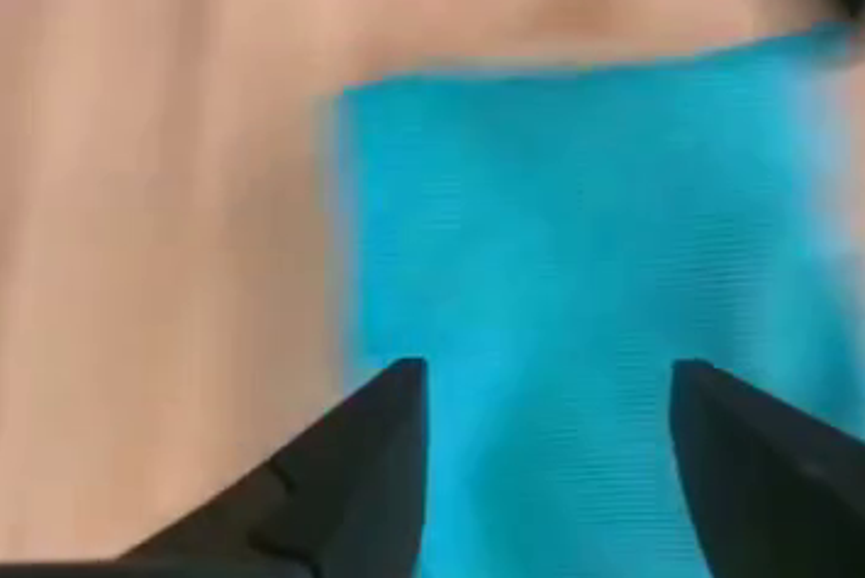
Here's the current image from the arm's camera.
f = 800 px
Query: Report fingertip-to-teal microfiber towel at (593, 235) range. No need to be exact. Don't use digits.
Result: Four inches
